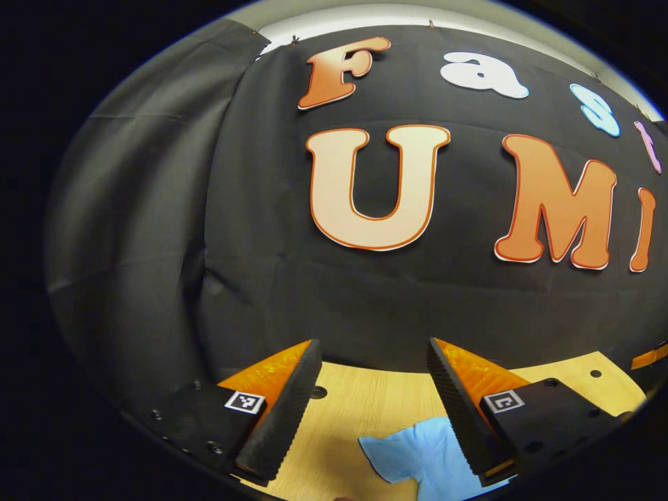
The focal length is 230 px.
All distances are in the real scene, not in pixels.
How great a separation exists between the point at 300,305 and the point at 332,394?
0.911ft

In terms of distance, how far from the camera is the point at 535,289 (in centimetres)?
33.3

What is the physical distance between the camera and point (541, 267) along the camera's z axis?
317 millimetres

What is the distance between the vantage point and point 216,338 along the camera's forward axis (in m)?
0.535

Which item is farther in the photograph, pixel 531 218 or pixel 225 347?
pixel 225 347

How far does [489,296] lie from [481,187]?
0.902 ft

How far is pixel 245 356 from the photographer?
56.8 centimetres

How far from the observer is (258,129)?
54.0 centimetres

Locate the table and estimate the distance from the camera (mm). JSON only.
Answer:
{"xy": [360, 404], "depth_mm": 408}

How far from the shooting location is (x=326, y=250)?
0.523m

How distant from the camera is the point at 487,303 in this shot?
40.3cm

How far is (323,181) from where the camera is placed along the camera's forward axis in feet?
1.680

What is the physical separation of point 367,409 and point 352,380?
12.2 cm

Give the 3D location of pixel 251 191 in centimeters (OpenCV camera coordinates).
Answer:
(-22.6, -17.6, 55.2)

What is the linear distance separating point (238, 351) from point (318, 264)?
0.397 m

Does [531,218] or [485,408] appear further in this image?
[531,218]

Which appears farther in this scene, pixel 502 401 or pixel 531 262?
pixel 531 262

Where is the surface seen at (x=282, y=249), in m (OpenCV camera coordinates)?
(-0.133, -0.003, 0.559)
